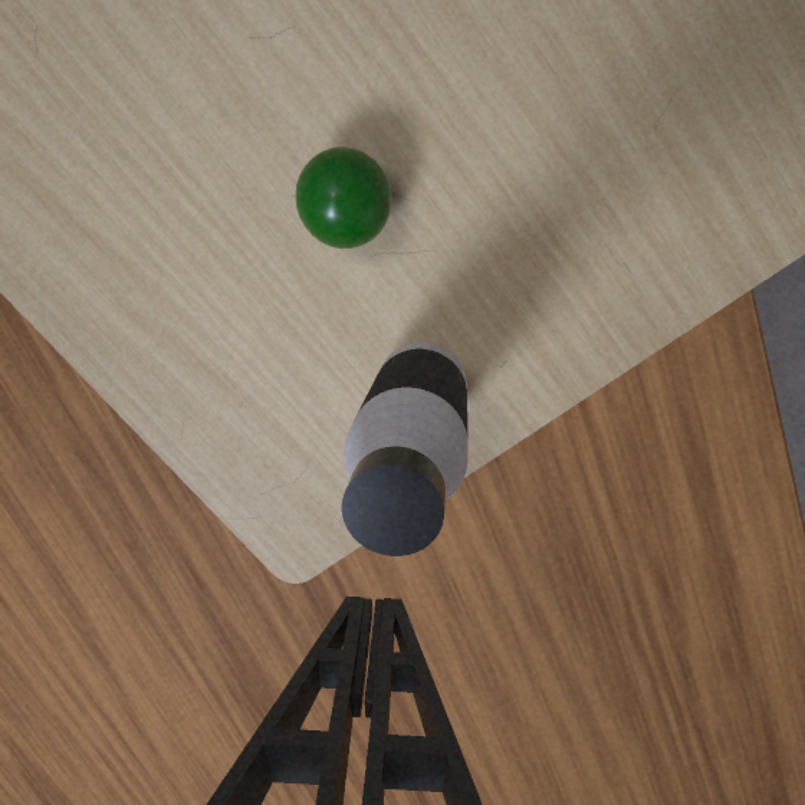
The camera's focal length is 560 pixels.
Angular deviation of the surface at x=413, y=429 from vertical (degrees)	20
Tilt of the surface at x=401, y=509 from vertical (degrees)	90
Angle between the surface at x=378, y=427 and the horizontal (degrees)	70
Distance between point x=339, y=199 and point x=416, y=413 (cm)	9.1
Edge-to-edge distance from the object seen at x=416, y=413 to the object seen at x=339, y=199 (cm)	5.0
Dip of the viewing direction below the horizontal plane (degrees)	70
